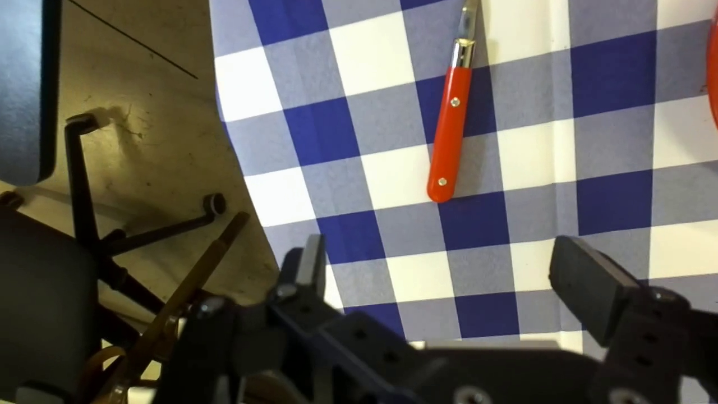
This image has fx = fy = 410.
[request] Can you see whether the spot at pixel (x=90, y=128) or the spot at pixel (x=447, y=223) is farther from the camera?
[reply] the spot at pixel (x=90, y=128)
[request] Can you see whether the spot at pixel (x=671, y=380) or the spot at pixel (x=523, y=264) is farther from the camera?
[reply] the spot at pixel (x=523, y=264)
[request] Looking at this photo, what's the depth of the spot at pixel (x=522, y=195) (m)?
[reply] 0.277 m
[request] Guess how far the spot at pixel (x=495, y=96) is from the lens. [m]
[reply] 0.252 m
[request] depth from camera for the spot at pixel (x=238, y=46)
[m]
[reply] 0.260 m
